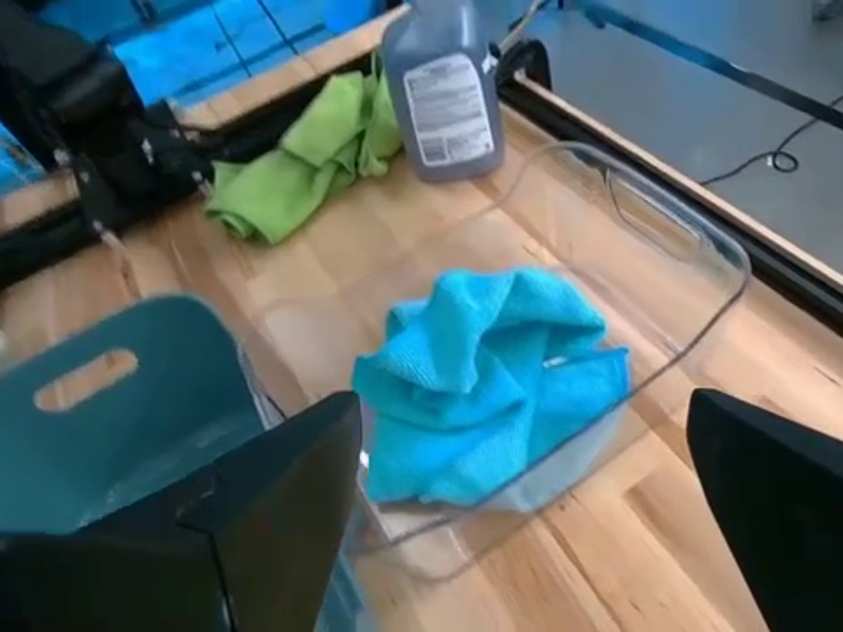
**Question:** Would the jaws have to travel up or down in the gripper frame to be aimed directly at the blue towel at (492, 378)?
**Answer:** Down.

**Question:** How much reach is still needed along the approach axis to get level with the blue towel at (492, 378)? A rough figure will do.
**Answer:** 0.22 meters.

